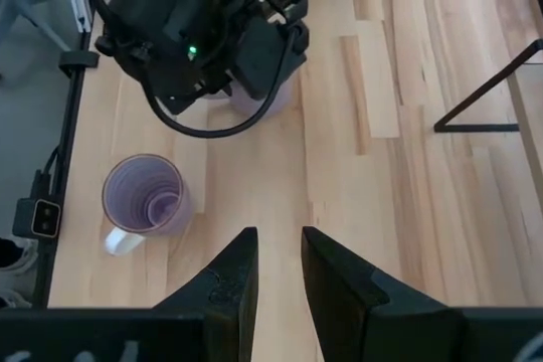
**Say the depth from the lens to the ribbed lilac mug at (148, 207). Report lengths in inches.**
16.7

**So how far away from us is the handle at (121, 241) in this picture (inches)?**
13.6

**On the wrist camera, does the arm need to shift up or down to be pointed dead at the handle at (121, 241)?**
down

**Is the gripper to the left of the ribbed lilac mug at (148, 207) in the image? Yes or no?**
no

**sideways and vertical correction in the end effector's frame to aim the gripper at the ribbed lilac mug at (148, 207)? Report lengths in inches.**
left by 5.7, down by 4.9

